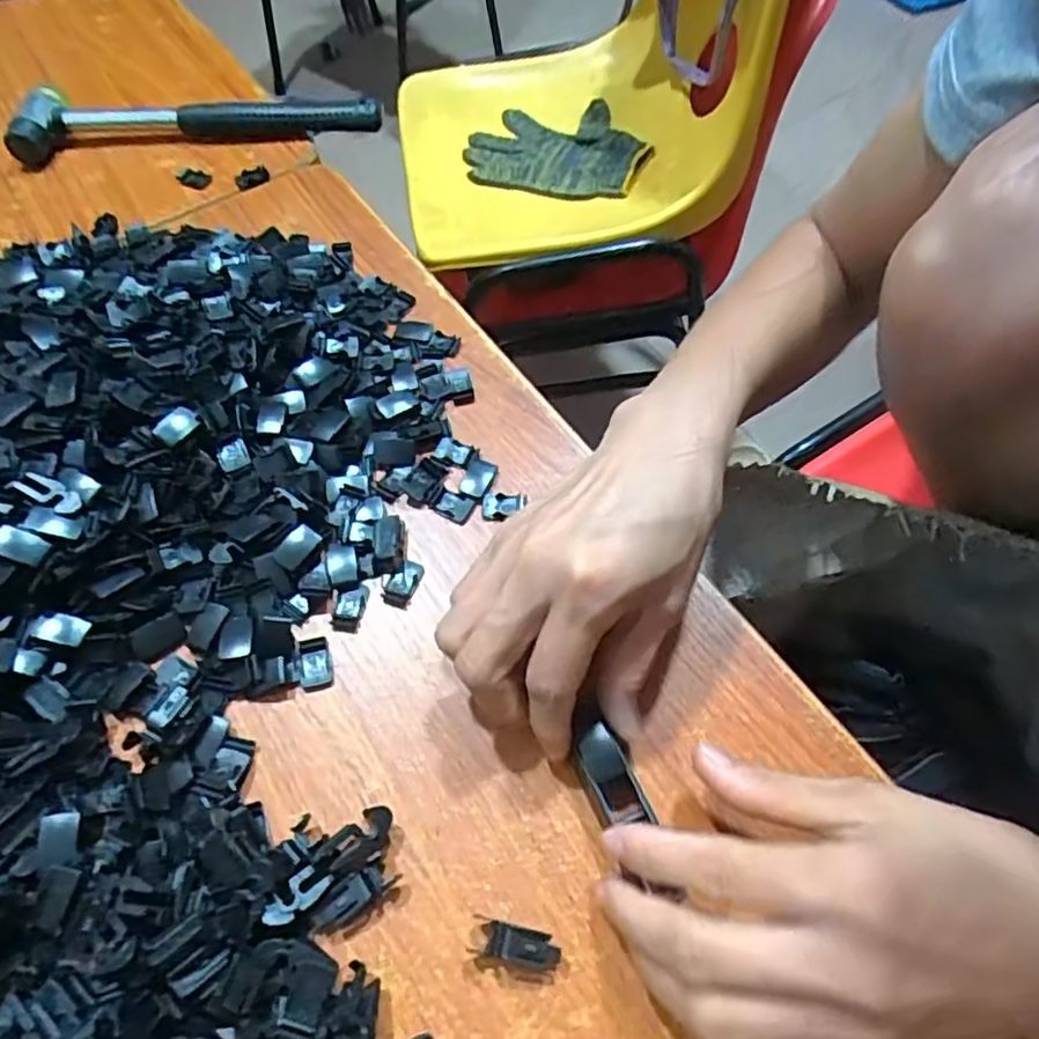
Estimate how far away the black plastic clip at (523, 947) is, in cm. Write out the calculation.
Edge pixels: (481, 938), (561, 958)
Real span across the line of sight ≈ 2.7 cm
Span in pixels = sqrt((561 - 481)^2 + (958 - 938)^2) = 82 px
Focal length ≈ 700 px
Depth = focal length * real span / span in pixels = 700 * 2.7 / 82 = 23.0 cm
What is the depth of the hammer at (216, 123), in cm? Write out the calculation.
Edge pixels: (4, 142), (373, 99)
Real span across the line of sight ≈ 24.2 cm
Span in pixels = sqrt((373 - 4)^2 + (142 - 99)^2) = 371 px
Depth = focal length * real span / span in pixels = 700 * 24.2 / 371 = 45.7 cm
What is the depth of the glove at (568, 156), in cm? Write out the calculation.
Edge pixels: (462, 156), (653, 148)
Real span across the line of sight ≈ 21.1 cm
Span in pixels = sqrt((653 - 462)^2 + (156 - 148)^2) = 191 px
Depth = focal length * real span / span in pixels = 700 * 21.1 / 191 = 77.3 cm
